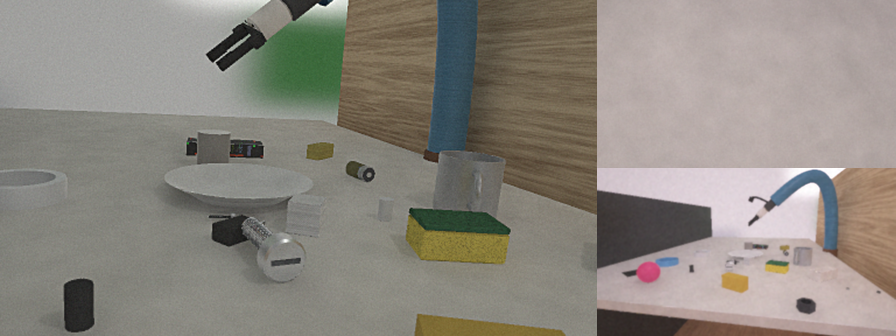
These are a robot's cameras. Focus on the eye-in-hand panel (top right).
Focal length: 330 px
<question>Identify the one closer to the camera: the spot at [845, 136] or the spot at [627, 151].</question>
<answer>the spot at [627, 151]</answer>
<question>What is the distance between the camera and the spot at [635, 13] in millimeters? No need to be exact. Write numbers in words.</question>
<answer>three hundred seventy-two millimetres</answer>
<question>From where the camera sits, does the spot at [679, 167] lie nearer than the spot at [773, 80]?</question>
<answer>yep</answer>
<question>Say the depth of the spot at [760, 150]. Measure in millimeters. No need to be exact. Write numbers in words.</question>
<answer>three hundred fifty millimetres</answer>
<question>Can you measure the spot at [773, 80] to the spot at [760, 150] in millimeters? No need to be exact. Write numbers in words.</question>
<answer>ninety-two millimetres</answer>
